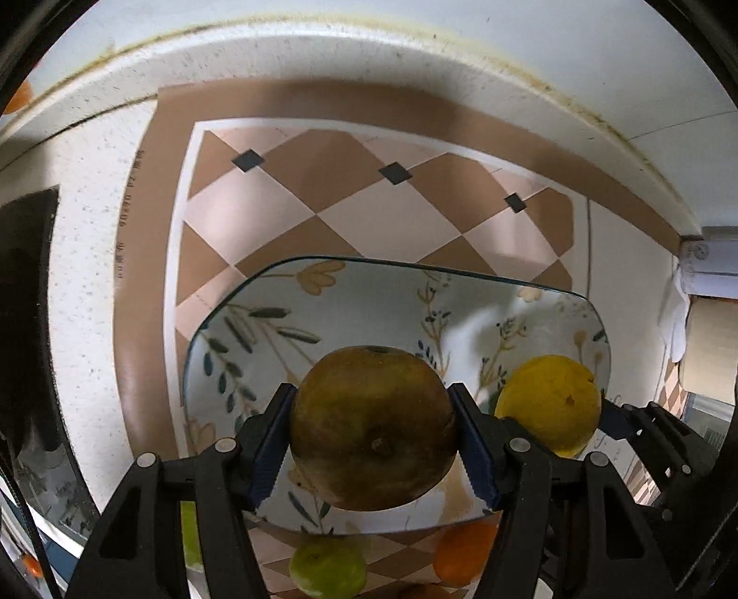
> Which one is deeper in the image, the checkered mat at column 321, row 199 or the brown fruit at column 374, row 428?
the checkered mat
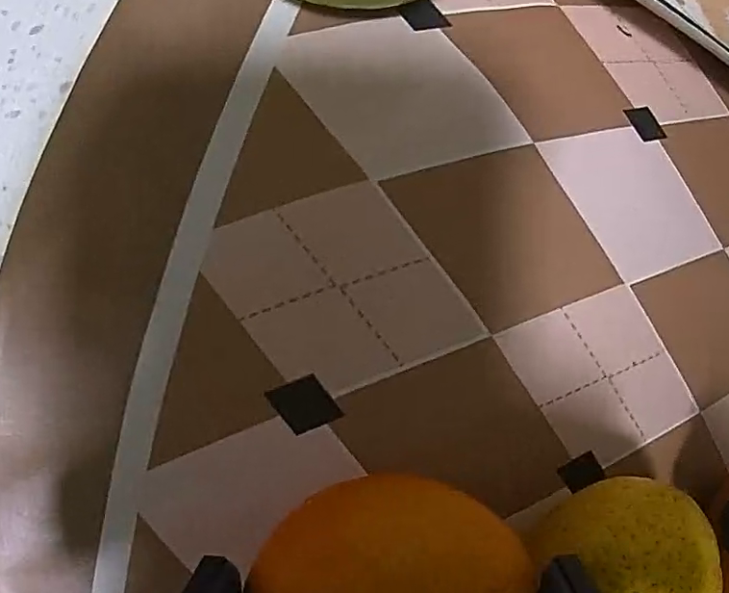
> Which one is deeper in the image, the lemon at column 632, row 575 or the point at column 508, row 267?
the point at column 508, row 267
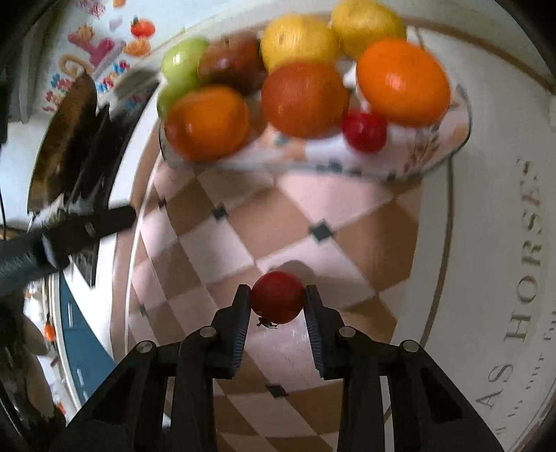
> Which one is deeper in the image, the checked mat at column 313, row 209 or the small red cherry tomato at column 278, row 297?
the checked mat
